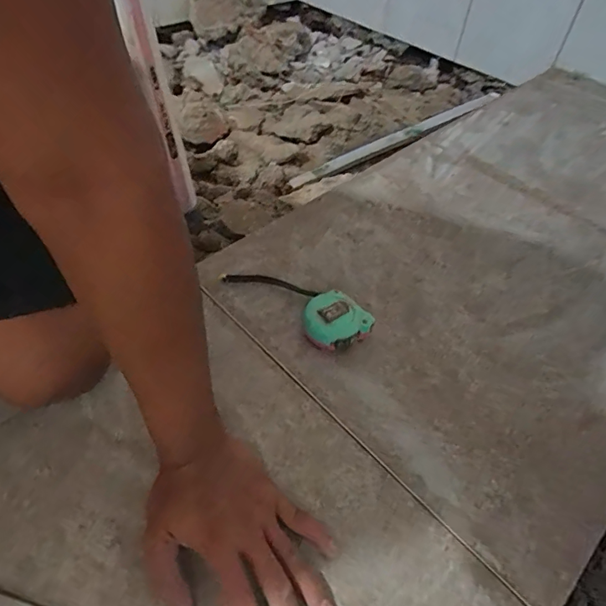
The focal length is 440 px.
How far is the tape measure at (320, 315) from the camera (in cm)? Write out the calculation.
Opposite edges: (232, 275), (342, 350)
Actual size ≈ 15.6 cm
Size in pixels = √((342 - 232)² + (350 - 275)²) = 133 px
Distance = focal length × actual size / size in pixels = 440 × 15.6 / 133 = 51.6 cm
